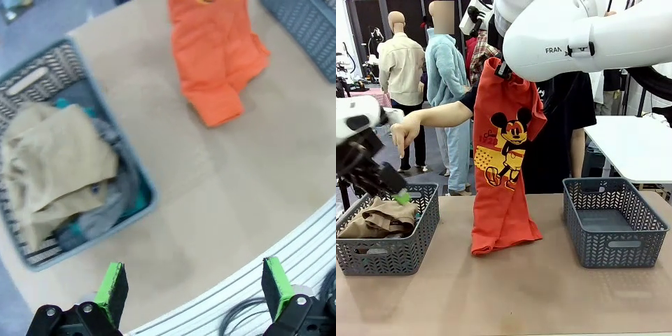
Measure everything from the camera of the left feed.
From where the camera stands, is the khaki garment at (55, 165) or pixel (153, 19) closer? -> the khaki garment at (55, 165)
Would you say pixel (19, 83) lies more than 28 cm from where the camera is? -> yes
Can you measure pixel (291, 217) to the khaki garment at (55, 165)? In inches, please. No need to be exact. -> roughly 16 in
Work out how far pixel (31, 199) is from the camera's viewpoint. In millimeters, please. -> roughly 270 mm
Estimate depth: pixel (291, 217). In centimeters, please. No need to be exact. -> roughly 42 cm
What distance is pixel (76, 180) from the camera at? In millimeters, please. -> roughly 277 mm
